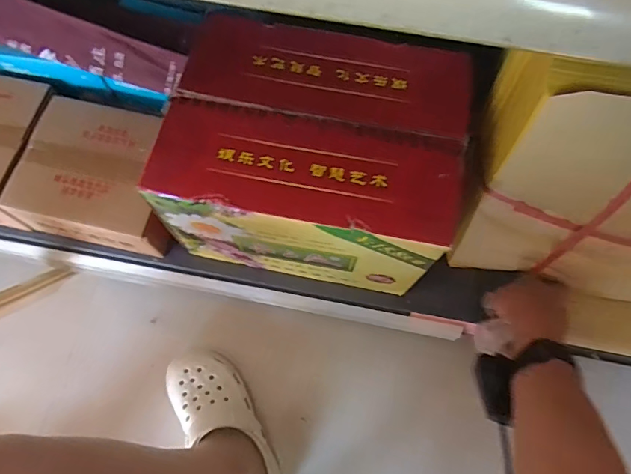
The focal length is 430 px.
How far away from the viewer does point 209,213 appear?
44.0cm

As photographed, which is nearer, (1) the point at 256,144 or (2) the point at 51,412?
(1) the point at 256,144

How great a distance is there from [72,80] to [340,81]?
410 mm

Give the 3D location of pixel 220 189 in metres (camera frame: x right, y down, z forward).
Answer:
(-0.095, -0.048, 0.427)

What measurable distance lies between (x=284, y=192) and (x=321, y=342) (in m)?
0.360

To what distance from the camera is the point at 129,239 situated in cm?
58.6

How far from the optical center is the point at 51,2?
646mm

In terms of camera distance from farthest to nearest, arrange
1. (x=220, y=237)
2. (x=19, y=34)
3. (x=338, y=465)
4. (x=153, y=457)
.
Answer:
(x=338, y=465), (x=19, y=34), (x=220, y=237), (x=153, y=457)

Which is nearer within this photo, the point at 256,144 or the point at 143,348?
the point at 256,144

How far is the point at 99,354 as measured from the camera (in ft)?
2.319

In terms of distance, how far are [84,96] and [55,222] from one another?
0.661 feet

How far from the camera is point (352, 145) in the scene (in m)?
0.449

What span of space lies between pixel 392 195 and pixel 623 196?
0.216m

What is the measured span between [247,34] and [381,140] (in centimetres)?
19.6

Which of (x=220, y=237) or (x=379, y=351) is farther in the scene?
(x=379, y=351)

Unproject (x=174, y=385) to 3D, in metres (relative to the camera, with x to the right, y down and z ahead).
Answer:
(-0.207, 0.218, 0.636)

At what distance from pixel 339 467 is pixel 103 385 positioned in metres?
0.399

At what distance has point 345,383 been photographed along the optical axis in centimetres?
70.4

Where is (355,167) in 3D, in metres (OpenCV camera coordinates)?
(0.041, -0.072, 0.440)

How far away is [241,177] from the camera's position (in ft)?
1.421

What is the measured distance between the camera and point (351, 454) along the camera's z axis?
67.0 cm

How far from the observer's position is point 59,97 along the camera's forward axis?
0.615 metres

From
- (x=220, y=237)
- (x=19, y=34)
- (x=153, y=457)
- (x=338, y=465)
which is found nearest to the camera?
(x=153, y=457)
